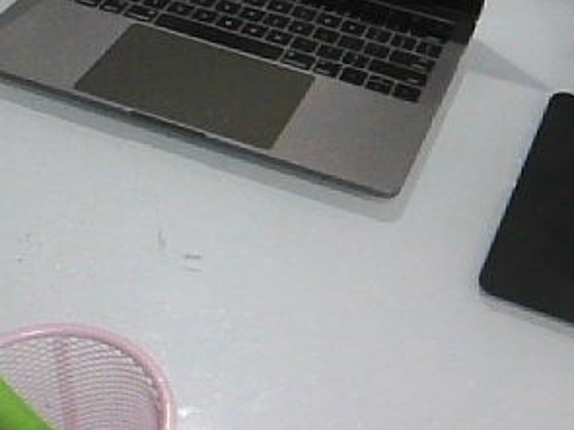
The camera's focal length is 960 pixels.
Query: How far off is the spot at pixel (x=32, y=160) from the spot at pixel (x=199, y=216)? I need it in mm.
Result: 110 millimetres.
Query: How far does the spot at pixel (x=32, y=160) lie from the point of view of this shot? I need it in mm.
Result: 582 millimetres.
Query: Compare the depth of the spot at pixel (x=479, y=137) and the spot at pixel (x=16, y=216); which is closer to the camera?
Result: The spot at pixel (x=16, y=216).
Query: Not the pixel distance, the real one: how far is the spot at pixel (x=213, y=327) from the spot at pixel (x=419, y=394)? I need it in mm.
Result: 112 millimetres.
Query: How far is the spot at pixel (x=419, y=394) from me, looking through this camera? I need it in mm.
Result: 477 millimetres.
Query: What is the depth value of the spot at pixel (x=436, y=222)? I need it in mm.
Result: 569 millimetres.
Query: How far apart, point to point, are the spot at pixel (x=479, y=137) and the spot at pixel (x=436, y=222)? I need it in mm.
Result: 92 millimetres.
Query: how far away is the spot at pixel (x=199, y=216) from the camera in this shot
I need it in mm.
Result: 558 millimetres.
